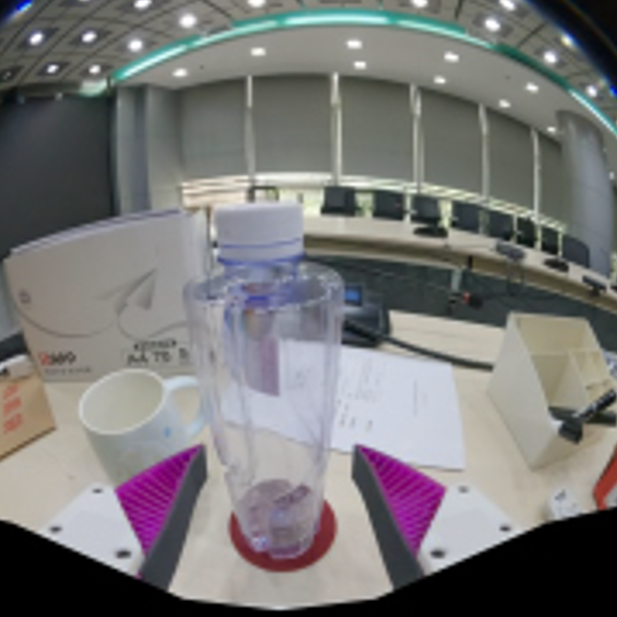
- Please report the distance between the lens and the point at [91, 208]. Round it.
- about 3.2 meters
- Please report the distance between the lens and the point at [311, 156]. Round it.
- about 4.5 meters
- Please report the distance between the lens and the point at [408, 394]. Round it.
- about 0.4 meters
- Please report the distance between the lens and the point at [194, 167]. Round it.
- about 4.6 meters
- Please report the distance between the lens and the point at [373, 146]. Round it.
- about 4.4 meters
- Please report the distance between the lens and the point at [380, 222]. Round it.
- about 2.1 meters
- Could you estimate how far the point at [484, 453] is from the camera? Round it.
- about 0.3 meters
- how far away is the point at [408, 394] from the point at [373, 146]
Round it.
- about 5.0 meters
